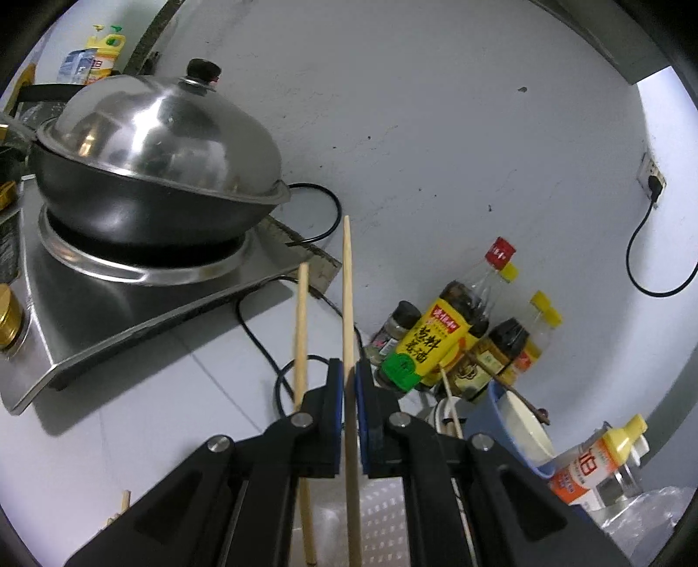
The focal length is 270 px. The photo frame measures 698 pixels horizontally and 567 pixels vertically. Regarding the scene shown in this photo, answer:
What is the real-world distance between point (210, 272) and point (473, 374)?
0.383m

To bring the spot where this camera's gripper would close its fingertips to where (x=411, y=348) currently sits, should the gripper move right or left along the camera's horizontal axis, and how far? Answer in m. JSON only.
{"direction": "right", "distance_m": 0.088}

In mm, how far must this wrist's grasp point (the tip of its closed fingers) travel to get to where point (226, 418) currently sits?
155

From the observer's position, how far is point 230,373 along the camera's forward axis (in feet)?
0.838

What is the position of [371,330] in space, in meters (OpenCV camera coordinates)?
(0.048, 0.060, 0.487)

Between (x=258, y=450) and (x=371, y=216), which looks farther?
(x=371, y=216)

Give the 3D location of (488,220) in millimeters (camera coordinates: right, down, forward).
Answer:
(230, -125, 374)

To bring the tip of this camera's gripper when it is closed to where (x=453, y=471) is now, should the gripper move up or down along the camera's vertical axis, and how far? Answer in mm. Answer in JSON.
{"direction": "down", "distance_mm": 19}

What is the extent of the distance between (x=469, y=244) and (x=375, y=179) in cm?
18.8

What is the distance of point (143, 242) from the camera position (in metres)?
0.159

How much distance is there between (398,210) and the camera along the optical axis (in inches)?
16.30

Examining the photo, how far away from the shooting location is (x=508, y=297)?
396 millimetres

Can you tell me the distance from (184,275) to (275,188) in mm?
128

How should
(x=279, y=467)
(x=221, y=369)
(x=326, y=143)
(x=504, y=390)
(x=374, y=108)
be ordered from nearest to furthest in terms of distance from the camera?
(x=279, y=467) < (x=221, y=369) < (x=504, y=390) < (x=374, y=108) < (x=326, y=143)

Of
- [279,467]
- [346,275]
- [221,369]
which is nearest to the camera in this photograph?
[279,467]

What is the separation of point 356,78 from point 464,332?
1.482ft

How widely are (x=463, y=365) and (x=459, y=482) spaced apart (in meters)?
0.366

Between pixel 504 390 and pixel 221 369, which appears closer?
pixel 221 369

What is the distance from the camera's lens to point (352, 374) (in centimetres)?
12.3

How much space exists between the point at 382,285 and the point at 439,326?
6.29 inches

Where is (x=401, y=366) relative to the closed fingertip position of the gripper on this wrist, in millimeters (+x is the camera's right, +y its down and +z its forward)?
(76, 59, 221)

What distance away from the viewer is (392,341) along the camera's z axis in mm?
383

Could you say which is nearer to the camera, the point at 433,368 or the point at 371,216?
the point at 433,368

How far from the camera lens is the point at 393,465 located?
0.066 metres

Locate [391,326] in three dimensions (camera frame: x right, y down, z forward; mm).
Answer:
(67, 41, 383)

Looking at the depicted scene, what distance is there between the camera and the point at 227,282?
0.240 metres

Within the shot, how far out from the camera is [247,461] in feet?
0.212
